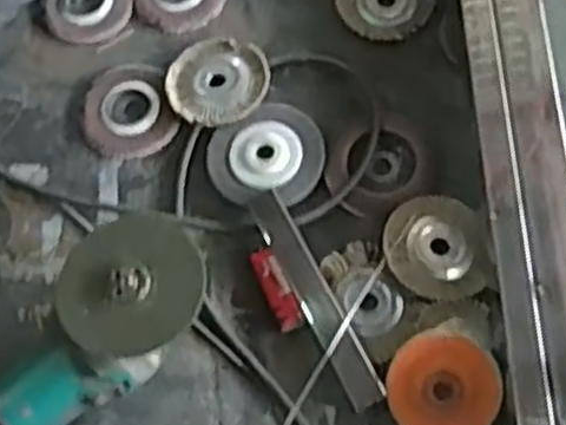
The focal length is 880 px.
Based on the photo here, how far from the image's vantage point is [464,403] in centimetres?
62.4

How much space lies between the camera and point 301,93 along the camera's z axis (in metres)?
0.754

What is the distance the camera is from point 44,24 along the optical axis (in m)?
0.808

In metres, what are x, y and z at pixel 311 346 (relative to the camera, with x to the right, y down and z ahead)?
(0.022, 0.102, 0.663)

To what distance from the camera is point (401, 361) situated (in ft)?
2.095

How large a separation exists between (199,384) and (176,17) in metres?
0.334

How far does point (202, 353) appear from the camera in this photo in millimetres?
678

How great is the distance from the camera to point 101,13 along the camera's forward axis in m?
0.809

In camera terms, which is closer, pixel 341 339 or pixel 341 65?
pixel 341 339

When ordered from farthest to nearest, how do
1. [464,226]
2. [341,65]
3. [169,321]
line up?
[341,65], [464,226], [169,321]

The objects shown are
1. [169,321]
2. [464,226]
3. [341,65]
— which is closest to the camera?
[169,321]

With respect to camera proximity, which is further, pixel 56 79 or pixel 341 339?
pixel 56 79

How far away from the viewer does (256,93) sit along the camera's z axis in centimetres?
75.2

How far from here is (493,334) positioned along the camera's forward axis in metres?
0.653

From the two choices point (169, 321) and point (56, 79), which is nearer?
point (169, 321)

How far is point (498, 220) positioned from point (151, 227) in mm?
253

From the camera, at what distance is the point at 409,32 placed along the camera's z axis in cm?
77.0

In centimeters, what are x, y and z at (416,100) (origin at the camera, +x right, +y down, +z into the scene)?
(11.4, -9.5, 74.2)

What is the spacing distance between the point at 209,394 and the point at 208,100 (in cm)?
24.8

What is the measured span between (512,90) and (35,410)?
42.5cm

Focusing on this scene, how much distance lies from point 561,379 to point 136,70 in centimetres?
44.4

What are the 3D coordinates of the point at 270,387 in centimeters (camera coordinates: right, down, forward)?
(-0.9, 13.2, 65.9)

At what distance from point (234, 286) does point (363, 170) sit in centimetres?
14.1
